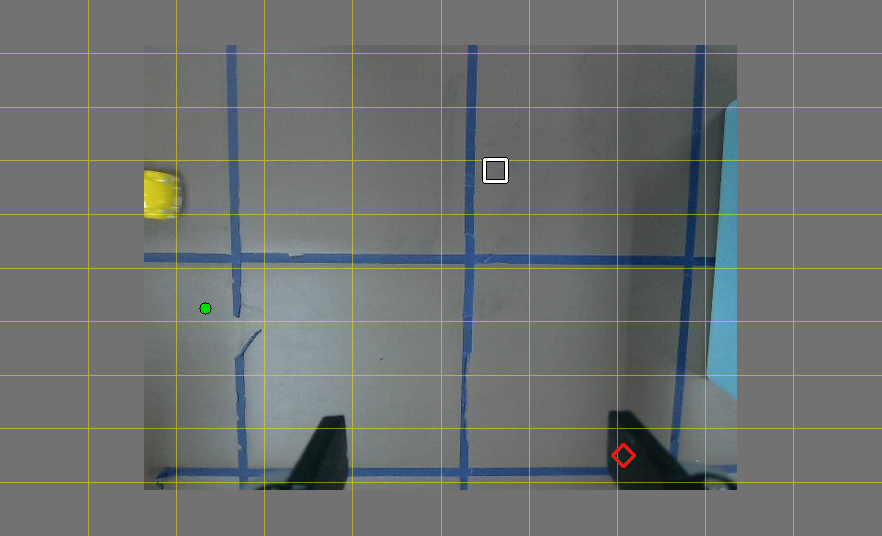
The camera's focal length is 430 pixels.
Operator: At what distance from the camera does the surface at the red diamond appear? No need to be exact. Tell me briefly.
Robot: Looks like 13 cm.
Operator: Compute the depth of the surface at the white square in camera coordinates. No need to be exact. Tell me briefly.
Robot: The surface at the white square sits about 45 cm away.
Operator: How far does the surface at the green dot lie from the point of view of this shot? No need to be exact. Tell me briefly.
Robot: Maybe 46 cm.
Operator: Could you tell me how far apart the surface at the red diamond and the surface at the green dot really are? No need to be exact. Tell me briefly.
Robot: I'd say 45 cm.
